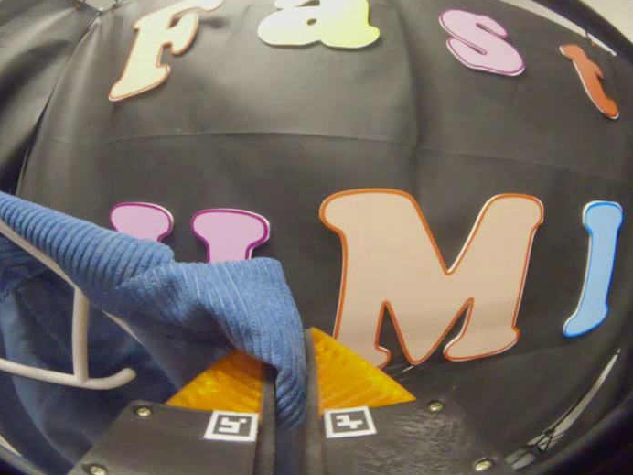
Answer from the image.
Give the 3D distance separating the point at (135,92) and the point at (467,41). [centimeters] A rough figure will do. 75
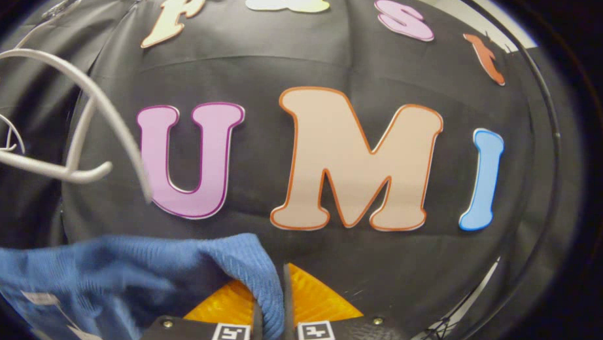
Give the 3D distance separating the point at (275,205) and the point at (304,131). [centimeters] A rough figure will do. 17
